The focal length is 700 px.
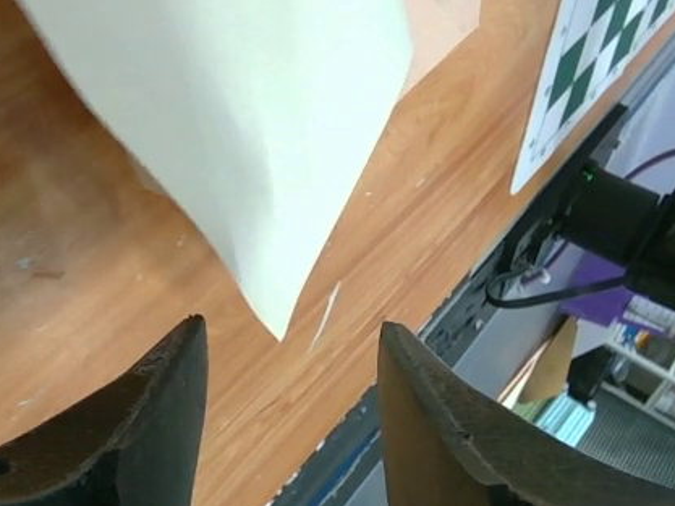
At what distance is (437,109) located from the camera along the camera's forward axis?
0.278 m

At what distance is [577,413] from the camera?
4137 mm

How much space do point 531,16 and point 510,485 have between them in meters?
0.288

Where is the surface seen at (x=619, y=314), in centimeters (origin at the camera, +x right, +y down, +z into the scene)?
(35.1, 7.7, 89.6)

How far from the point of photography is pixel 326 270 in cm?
26.6

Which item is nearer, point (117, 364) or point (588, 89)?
point (117, 364)

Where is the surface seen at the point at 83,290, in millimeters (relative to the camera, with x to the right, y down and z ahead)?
(-59, 9, 159)

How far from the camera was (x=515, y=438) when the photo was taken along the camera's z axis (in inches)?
3.47

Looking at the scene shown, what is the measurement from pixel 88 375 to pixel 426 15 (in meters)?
0.154

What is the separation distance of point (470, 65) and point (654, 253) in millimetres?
289

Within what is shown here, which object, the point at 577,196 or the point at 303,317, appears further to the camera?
the point at 577,196

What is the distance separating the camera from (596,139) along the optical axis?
0.563 meters

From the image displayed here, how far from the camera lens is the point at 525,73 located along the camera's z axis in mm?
349

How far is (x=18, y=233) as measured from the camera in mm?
135

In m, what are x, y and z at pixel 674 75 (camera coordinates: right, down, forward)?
(0.360, -0.191, 0.766)

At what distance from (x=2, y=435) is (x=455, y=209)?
0.254m

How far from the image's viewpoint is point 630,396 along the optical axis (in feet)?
13.958

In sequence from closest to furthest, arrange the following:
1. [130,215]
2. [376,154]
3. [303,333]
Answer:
[130,215] → [376,154] → [303,333]

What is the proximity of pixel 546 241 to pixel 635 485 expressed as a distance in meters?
0.495

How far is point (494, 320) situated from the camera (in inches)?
23.23

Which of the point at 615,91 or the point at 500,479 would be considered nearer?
the point at 500,479

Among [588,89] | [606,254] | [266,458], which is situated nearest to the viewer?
[266,458]

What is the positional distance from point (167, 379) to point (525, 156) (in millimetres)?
352
